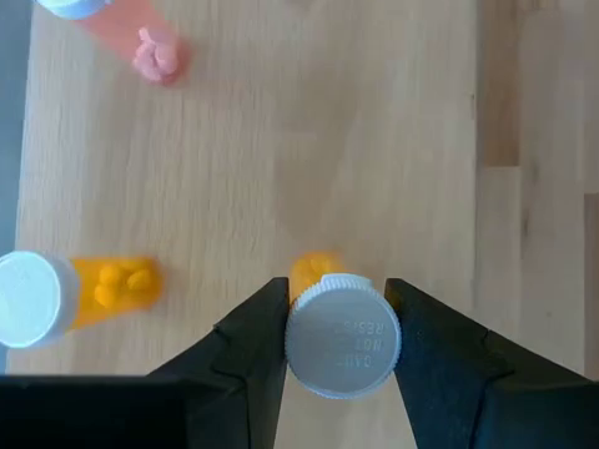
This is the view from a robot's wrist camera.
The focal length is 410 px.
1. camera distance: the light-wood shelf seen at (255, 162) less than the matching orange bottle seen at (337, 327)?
No
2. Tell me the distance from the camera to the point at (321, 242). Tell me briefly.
Somewhere near 15.8 centimeters.
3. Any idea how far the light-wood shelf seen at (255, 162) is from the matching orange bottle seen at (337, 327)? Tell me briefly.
Close to 9.5 centimeters.
